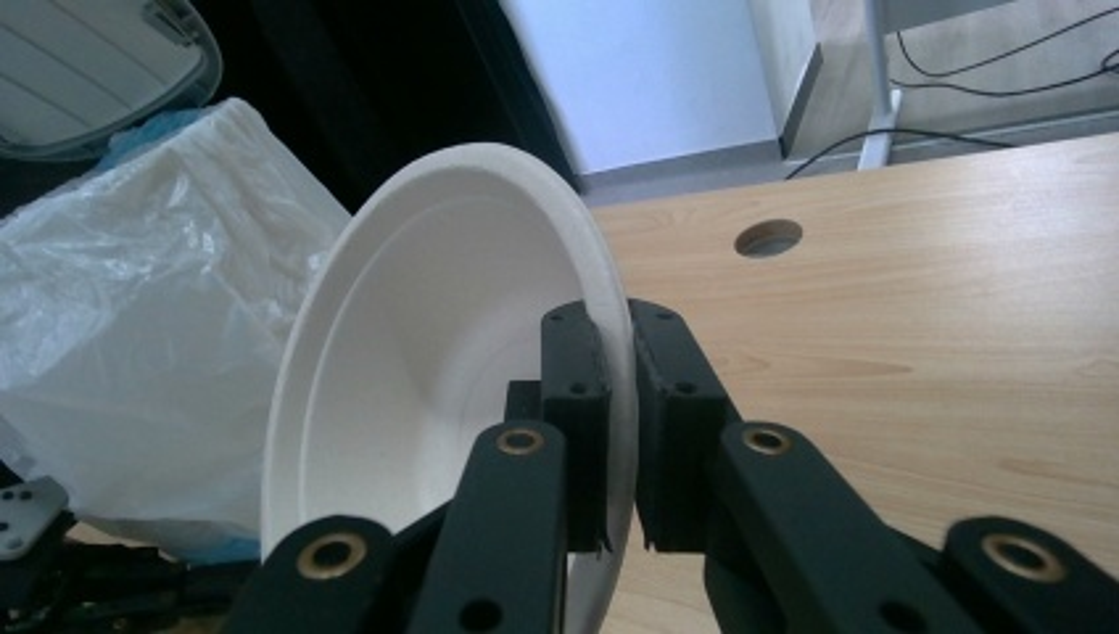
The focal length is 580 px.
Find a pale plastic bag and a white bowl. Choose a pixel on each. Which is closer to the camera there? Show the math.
Pale plastic bag: pixel (162, 260), depth ≈ 25.0 cm
White bowl: pixel (471, 246), depth ≈ 18.6 cm
Depths: 18.6 < 25.0
Closer: white bowl
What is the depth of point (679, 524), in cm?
8.0
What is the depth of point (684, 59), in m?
1.677
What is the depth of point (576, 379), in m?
0.081
